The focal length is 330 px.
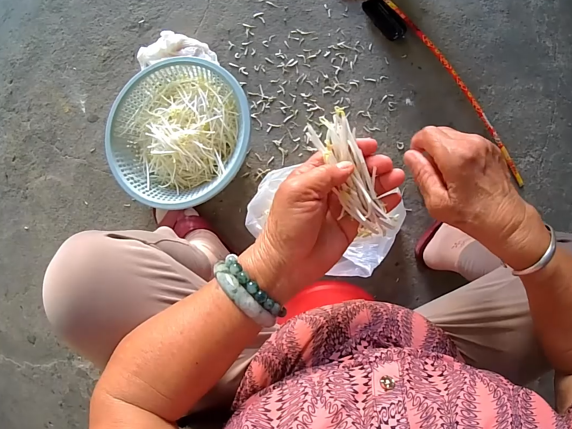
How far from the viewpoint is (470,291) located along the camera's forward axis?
0.378m

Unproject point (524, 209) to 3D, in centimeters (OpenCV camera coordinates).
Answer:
(20.1, -0.7, 22.6)

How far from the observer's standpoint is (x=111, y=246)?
0.924ft

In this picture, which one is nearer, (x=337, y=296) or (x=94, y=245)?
(x=94, y=245)

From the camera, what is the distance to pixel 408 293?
0.703 meters

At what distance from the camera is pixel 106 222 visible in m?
0.720

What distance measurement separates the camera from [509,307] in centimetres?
31.5

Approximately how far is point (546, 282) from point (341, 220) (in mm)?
196

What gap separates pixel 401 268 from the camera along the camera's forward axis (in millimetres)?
696

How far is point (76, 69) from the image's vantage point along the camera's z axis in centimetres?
69.9

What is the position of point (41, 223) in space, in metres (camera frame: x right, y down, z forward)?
(-0.696, 0.015, 0.750)

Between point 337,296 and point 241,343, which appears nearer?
point 241,343

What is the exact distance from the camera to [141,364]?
0.747 ft

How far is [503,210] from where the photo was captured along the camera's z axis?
222 mm

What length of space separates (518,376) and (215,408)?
388mm

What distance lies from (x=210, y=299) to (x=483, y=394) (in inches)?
9.16

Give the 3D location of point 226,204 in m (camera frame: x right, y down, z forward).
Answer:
(-0.128, -0.021, 0.698)

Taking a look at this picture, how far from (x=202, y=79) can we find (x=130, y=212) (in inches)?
13.46

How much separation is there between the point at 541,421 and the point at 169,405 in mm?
315

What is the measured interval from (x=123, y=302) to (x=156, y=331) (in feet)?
0.145
